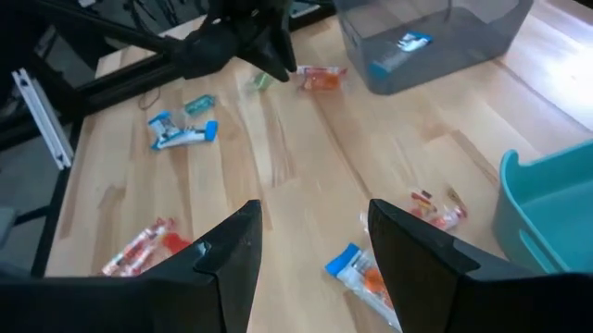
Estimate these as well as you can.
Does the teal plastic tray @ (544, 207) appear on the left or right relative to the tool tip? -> right
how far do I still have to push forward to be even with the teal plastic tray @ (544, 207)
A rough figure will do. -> around 12 centimeters
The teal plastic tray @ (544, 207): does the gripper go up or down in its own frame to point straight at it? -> down
